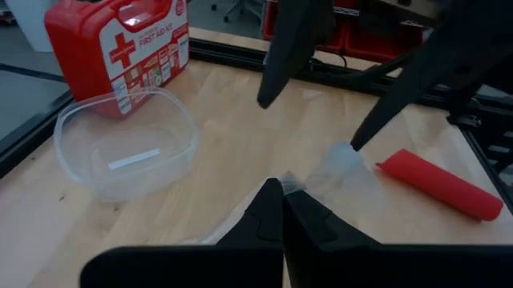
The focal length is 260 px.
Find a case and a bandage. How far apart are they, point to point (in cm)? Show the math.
Case: at (120, 45), depth ≈ 37.5 cm
Bandage: at (441, 185), depth ≈ 37.6 cm
Offset across the image ≈ 51.1 cm
Depth offset = 37.6 - 37.5 = 0.1 cm
Straight-line distance = √(offset across the image² + depth offset²) = √(51.1² + 0.1²) = 51.1 cm
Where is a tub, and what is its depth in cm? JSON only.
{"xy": [124, 153], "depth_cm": 38.9}
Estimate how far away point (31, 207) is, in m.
0.311
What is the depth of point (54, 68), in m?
1.916
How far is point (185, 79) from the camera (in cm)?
54.8
